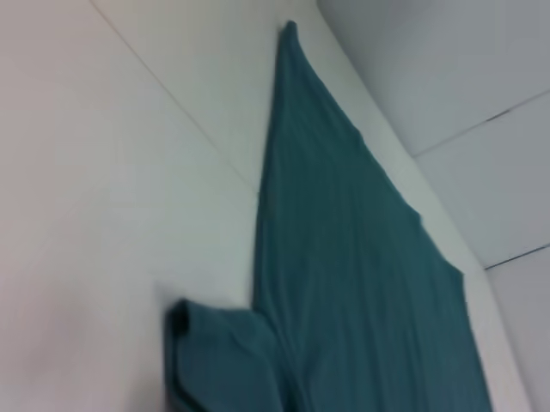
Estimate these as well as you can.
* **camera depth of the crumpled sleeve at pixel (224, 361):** 0.27 metres
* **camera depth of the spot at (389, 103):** 0.95 metres
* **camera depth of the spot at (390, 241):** 0.64 metres
